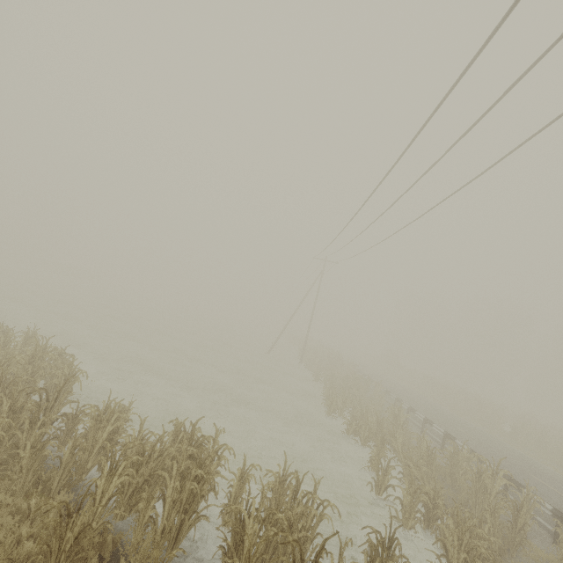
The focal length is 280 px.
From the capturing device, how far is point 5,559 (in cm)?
408

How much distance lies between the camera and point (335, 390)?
61.8 feet

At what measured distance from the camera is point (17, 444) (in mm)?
5676

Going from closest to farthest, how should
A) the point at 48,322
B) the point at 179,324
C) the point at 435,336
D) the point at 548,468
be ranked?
the point at 548,468, the point at 48,322, the point at 179,324, the point at 435,336

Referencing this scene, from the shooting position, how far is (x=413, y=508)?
805 cm

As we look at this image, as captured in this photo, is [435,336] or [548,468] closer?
[548,468]

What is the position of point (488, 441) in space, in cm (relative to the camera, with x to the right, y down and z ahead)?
(1368, 1055, 1859)

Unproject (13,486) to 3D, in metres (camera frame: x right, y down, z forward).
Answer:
(-5.06, 3.86, 5.31)

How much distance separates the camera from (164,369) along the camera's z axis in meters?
17.9

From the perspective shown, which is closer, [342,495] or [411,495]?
[411,495]

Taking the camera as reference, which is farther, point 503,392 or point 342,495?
point 503,392

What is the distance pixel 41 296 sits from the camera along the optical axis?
28.4 meters

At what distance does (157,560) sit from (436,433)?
18332 mm

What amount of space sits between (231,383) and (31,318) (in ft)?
48.5

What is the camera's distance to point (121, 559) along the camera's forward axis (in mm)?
4684

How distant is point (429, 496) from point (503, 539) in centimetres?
226

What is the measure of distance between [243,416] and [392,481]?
7.07 meters

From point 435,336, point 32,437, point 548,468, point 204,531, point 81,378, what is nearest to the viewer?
point 32,437

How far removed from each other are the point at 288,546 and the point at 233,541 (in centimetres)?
125

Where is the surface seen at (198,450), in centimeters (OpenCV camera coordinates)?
(-178, 363, 603)

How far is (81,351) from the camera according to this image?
1647 centimetres
